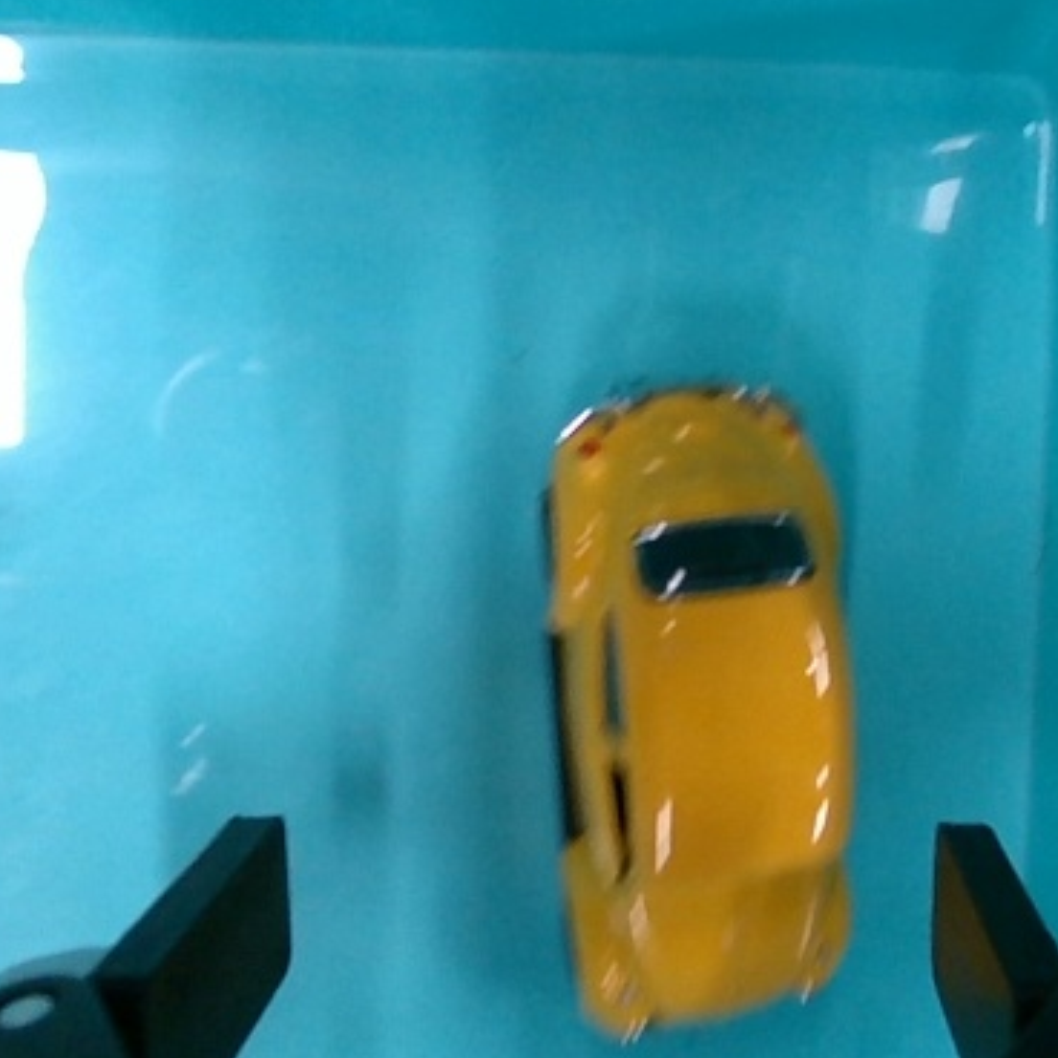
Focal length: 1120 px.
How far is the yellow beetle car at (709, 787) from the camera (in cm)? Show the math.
True size ≈ 8.8 cm
Edges: (684, 389), (724, 1015)
Size in pixels = √((724 − 684)² + (1015 − 389)²) = 627 px
Depth = focal length × true size ÷ size in pixels = 1120 × 8.8 ÷ 627 = 15.7 cm
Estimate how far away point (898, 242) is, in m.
0.19
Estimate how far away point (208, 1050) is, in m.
0.13
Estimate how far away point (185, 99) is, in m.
0.16
